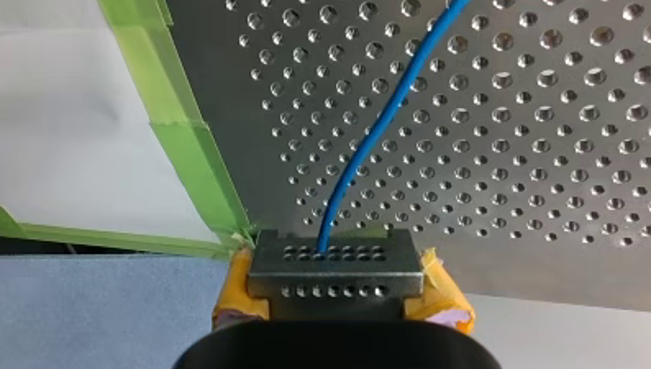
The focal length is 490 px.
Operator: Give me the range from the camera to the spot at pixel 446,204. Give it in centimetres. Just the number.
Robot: 31.5
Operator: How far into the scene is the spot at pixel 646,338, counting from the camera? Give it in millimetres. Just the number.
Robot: 359
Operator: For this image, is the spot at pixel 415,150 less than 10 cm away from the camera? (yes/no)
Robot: No
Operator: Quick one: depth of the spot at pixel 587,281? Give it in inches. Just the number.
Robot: 12.9
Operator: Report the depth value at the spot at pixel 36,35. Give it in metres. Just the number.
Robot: 0.315
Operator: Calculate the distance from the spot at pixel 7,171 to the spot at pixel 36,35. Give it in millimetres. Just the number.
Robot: 184
